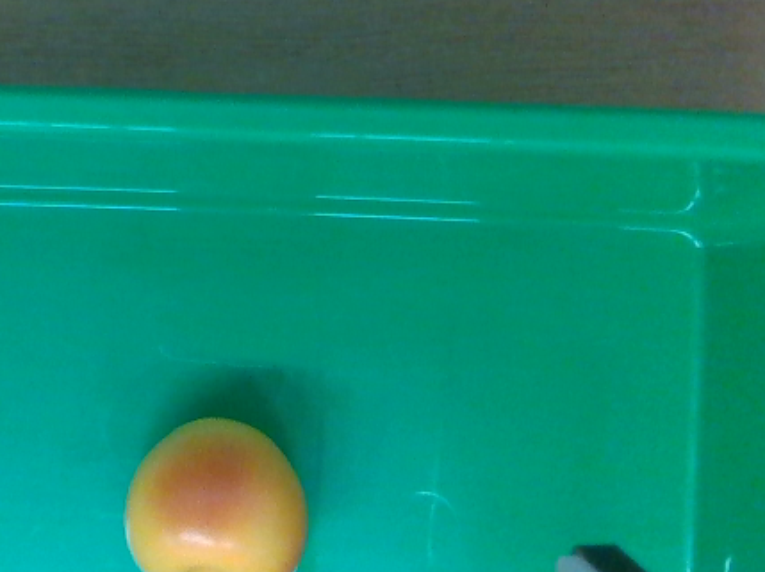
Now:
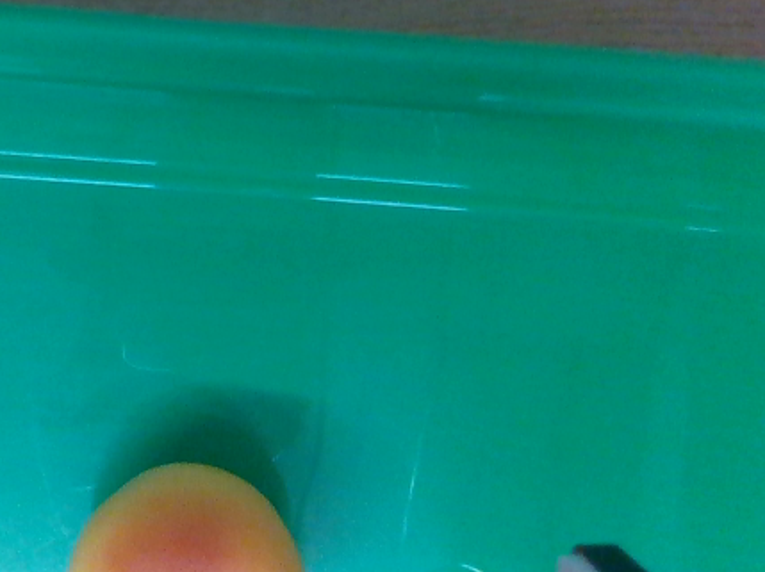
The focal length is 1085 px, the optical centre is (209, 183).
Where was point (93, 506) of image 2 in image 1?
[142, 457]
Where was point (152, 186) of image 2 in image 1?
[178, 209]
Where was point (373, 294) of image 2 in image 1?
[351, 286]
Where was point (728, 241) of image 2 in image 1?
[622, 235]
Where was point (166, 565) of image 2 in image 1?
[201, 488]
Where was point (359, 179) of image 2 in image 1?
[336, 198]
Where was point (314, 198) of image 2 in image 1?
[303, 214]
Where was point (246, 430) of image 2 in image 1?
[258, 394]
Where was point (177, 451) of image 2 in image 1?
[205, 413]
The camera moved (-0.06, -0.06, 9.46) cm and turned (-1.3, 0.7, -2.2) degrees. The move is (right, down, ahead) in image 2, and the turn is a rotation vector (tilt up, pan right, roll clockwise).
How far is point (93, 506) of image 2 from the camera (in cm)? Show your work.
Match in image 1: (142, 457)
Lens distortion: small
Without the rotation = (142, 457) rotated by (1.3, -0.7, 2.2) degrees = (119, 428)
Disparity in y = 428 − 506 = -78 px
Pixels from centre = 428 − 183 = 245 px
Depth = (focal length × move down − pixels from centre × move ahead) / disparity = (1085 × (-0.06) − 245 × 9.46) / (-78) = (-65.1 − 2317.7) / (-78) = -2382.8 / (-78) = 30.5 cm
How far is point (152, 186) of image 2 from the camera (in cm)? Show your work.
Match in image 1: (178, 209)
Lens distortion: small
Without the rotation = (178, 209) rotated by (1.3, -0.7, 2.2) degrees = (164, 183)
Disparity in x = 164 − 152 = 12 px
Pixels from centre = 164 − 209 = -45 px
Depth = (focal length × move right − pixels from centre × move ahead) / disparity = (1085 × (-0.06) − (-45) × 9.46) / 12 = (-65.1 − (-425.7)) / 12 = 360.6 / 12 = 30.1 cm
